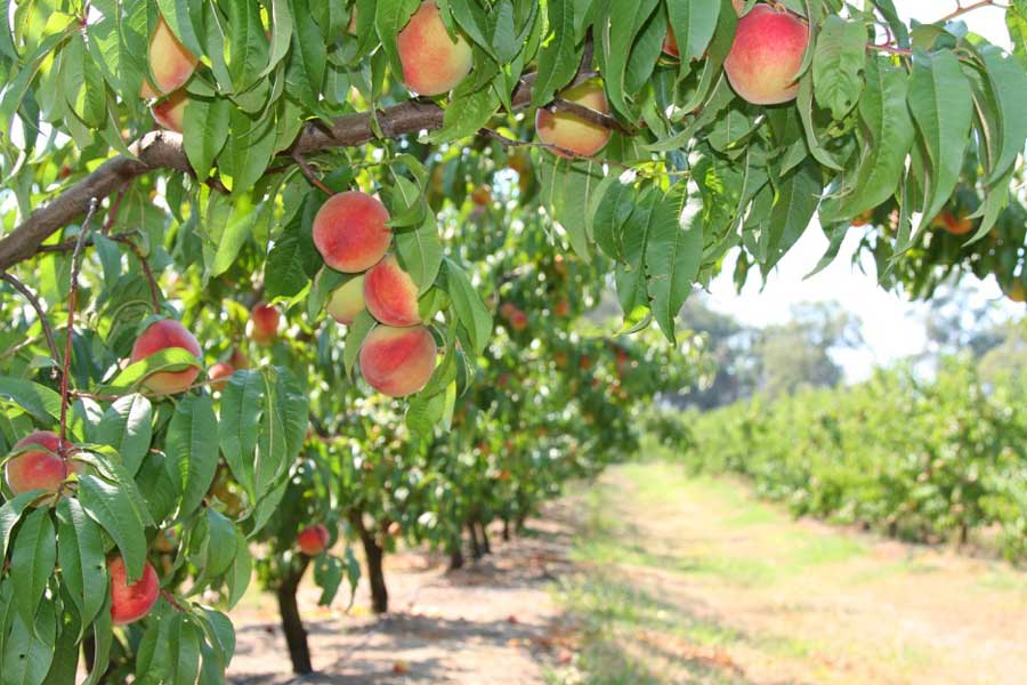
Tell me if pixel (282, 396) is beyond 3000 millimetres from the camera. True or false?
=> False.
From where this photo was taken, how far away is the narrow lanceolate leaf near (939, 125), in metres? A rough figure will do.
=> I'd estimate 1.03 metres.
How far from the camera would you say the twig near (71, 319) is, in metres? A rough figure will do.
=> About 1.25 metres.
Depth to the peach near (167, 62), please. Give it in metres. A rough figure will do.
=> Roughly 1.22 metres from the viewpoint.
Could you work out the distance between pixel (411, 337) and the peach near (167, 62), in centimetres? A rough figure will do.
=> Straight line: 37 centimetres.
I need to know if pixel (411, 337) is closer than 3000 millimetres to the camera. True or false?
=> True.
